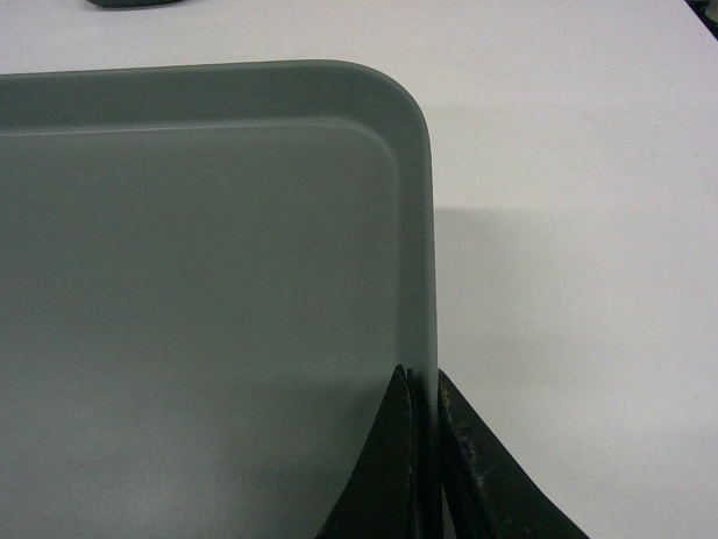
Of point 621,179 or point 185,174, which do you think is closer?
point 185,174

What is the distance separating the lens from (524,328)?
0.182m

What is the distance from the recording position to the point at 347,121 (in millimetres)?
147

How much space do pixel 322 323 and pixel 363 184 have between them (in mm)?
45

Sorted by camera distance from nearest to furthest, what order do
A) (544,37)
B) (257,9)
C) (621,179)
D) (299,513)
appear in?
(299,513) → (621,179) → (544,37) → (257,9)

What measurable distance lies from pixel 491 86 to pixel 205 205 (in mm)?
218

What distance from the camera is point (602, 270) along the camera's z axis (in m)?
0.197

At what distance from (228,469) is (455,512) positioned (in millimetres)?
49

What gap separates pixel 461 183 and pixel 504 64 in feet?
0.386

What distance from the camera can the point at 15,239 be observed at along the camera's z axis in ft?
0.450

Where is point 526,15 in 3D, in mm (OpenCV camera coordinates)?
(122, -185, 337)

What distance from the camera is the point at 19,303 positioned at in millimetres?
125

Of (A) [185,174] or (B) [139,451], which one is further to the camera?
(A) [185,174]

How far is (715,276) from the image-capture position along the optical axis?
0.190m

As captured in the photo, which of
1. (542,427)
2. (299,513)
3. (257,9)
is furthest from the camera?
(257,9)

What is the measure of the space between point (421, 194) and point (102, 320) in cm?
8.8

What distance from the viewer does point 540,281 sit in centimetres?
19.6

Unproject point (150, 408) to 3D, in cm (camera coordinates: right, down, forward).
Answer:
(-4.8, 3.2, 10.7)

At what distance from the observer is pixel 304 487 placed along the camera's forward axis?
0.096m

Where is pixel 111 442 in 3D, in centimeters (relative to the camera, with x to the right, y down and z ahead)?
(-5.5, 3.9, 10.3)

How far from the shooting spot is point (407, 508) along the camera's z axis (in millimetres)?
64

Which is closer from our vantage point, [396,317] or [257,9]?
[396,317]

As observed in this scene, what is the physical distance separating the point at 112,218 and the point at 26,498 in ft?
0.245
